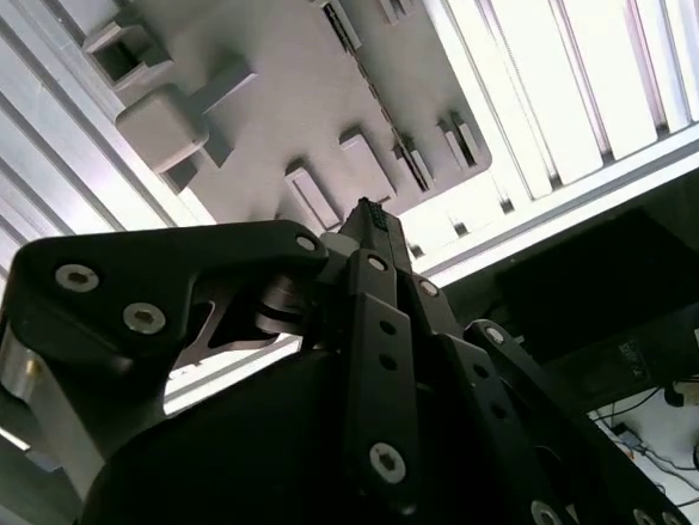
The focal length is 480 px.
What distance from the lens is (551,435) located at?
102mm

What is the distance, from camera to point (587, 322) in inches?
43.17

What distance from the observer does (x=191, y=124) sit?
0.20 m

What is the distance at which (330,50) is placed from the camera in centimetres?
30.9

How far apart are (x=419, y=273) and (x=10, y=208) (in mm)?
340

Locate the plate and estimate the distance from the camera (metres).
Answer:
[270,86], 0.320 metres

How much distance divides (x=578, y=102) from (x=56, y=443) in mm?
359

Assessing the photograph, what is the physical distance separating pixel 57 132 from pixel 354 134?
219 mm

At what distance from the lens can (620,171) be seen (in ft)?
1.17

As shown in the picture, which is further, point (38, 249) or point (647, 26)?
point (647, 26)

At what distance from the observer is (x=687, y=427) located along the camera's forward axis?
151.4 centimetres

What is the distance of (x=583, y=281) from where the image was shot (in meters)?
1.19

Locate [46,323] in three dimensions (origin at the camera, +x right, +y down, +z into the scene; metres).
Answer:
(-0.046, 0.009, 0.070)

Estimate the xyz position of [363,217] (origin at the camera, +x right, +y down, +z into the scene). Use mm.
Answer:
(5, -15, 158)

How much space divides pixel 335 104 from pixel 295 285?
0.795 ft

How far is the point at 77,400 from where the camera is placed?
7.0cm

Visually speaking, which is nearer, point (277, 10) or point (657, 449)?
point (277, 10)

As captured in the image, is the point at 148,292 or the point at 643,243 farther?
the point at 643,243
